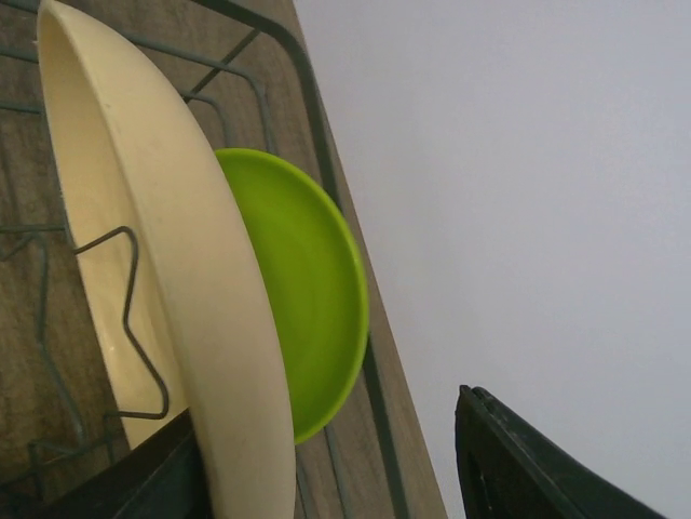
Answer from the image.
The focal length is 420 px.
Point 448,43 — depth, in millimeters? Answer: 350 millimeters.
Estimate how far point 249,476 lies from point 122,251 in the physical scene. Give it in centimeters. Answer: 14.9 centimeters.
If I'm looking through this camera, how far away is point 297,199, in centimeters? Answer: 19.5 centimeters.
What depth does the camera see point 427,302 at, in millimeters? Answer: 422 millimeters.
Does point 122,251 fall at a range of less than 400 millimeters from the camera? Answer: Yes.
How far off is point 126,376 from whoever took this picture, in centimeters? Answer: 18.9 centimeters.
